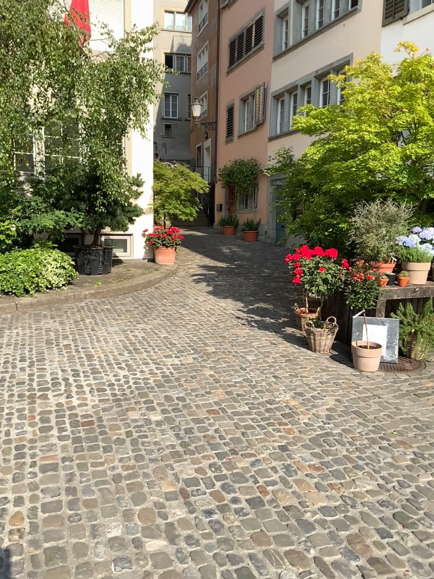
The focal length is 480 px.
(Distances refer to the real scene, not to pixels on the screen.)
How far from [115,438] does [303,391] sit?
5.45 feet

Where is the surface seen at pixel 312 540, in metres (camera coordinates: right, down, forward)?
(0.43, 1.17, 2.22)

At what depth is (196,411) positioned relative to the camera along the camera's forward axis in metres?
3.52

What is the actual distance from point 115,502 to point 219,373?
202 cm

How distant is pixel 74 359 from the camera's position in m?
4.51

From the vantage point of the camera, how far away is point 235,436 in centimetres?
317

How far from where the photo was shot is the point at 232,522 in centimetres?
231

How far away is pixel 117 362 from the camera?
450 centimetres

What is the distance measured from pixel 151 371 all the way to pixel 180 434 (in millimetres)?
1230

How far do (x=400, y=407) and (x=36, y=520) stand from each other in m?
2.73

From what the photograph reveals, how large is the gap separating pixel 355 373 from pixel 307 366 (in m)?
0.45

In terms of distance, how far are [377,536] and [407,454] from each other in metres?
0.91

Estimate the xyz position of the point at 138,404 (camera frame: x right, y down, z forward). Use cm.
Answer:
(-60, 87, 358)

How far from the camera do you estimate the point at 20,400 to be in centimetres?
357

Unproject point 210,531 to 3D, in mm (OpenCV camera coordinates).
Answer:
(-36, 1135, 2242)

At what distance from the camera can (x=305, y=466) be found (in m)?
2.86

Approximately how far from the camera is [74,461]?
2.77m

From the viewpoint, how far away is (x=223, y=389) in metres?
3.98
